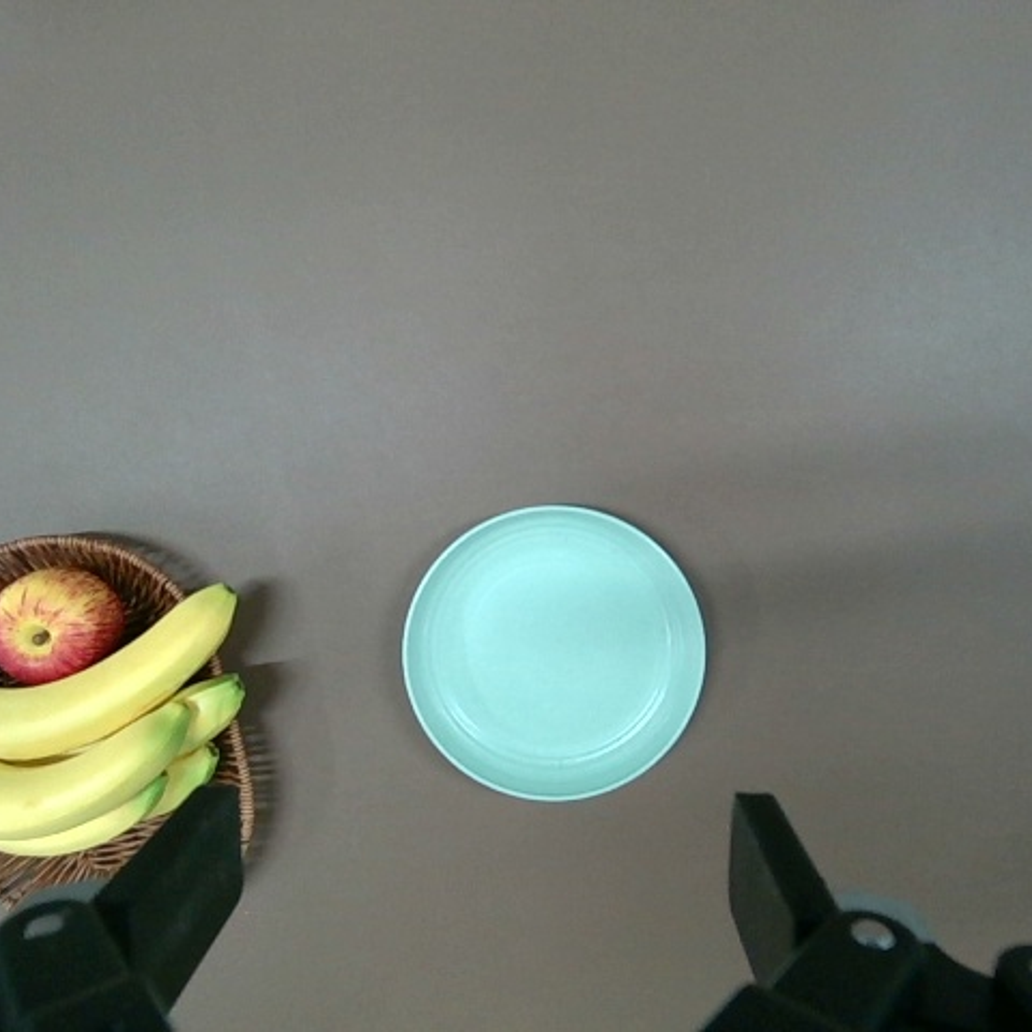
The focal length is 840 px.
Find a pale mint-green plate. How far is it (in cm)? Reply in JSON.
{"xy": [555, 633], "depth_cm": 56.7}
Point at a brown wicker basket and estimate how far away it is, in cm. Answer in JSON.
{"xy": [149, 592], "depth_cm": 53.9}
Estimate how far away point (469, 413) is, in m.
0.557
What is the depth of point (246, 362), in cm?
55.3
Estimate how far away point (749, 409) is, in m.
0.557
